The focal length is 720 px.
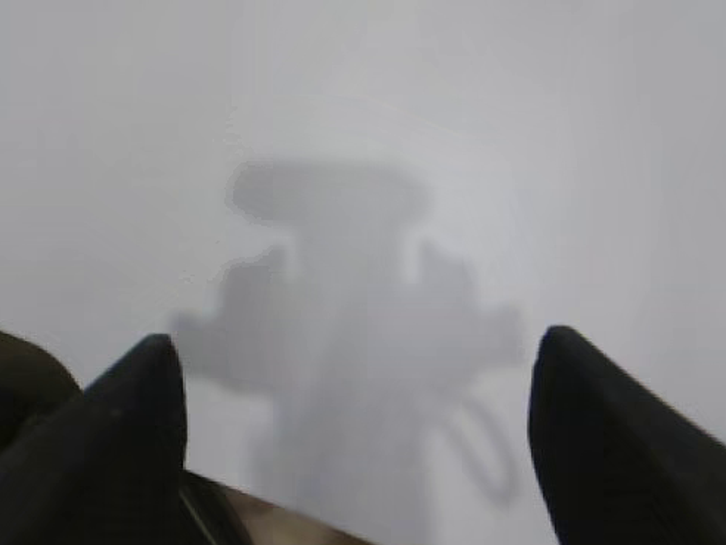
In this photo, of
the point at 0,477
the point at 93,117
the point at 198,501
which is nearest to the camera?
the point at 0,477

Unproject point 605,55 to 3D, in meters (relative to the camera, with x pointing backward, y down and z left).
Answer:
(-0.351, -0.107, -0.119)

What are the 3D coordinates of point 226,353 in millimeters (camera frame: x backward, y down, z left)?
(-307, 34, 57)

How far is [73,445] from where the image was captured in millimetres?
86

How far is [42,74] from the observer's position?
332mm

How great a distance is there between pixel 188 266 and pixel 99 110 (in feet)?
0.280

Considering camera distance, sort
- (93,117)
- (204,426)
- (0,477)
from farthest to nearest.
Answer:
(93,117) → (204,426) → (0,477)

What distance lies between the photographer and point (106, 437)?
0.293 feet

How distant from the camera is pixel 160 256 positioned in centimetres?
31.5

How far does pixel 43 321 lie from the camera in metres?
0.306

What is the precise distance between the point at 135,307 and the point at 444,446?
0.142 meters

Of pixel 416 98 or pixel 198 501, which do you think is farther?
pixel 198 501

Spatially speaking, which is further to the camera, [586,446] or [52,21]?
[52,21]

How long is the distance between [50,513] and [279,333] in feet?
0.775

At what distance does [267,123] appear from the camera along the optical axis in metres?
0.333

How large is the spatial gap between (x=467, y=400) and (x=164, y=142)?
17.6cm

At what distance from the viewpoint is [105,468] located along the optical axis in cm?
8.9

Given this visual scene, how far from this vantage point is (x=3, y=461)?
0.275ft

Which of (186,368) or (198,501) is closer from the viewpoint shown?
(186,368)

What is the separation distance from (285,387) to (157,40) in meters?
0.174

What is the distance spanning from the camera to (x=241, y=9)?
13.63 inches

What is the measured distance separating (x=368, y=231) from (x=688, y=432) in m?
0.241

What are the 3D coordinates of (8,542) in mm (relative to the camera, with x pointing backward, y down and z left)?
(-68, 24, 32)
